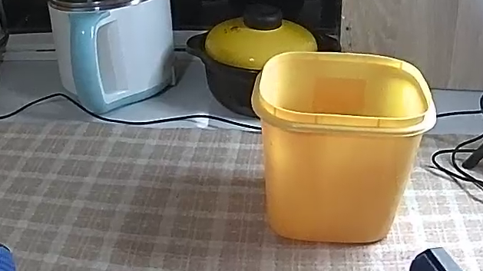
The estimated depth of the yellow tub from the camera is 0.33 meters.
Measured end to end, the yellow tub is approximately 0.17 meters.
